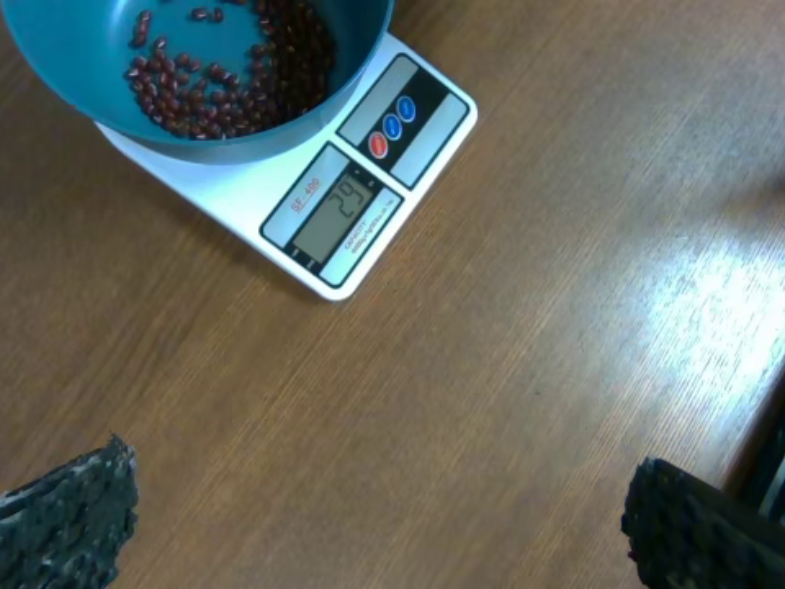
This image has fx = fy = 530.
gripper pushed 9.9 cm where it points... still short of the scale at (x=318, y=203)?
yes
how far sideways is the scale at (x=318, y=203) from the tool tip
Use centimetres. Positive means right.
-4.1
